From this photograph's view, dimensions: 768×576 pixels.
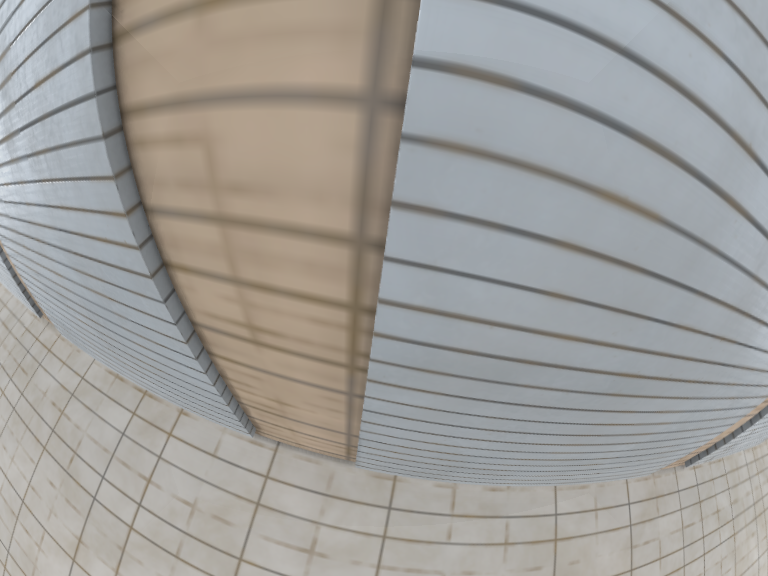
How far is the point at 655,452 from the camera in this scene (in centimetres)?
81.0

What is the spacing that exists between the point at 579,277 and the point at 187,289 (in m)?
0.768

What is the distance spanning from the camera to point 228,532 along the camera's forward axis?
36.84 inches

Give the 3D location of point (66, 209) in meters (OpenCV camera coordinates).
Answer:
(-0.784, -0.194, 0.435)

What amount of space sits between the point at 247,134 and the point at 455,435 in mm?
831

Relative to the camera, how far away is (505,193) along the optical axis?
30.2cm

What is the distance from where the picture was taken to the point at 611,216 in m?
0.285

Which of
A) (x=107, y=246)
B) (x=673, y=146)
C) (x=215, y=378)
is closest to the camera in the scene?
(x=673, y=146)

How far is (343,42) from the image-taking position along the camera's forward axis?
0.846 feet

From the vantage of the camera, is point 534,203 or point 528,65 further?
point 534,203

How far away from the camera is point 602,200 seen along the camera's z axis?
10.88 inches

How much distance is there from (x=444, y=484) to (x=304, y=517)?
687mm

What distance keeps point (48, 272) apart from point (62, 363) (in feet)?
4.165

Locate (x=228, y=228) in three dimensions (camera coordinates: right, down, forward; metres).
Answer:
(-0.266, -0.102, 0.466)

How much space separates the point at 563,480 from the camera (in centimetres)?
107.1

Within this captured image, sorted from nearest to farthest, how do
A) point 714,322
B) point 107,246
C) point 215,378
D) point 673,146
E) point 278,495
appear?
point 673,146 → point 714,322 → point 107,246 → point 215,378 → point 278,495

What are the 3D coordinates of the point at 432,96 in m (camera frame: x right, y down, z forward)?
(0.046, -0.183, 0.249)

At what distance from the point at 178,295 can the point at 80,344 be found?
1558mm

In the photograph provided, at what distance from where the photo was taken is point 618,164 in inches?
9.58

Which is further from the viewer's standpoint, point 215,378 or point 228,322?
point 215,378

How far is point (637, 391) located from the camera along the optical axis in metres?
0.511

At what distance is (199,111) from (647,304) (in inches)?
29.01

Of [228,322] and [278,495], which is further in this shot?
[278,495]
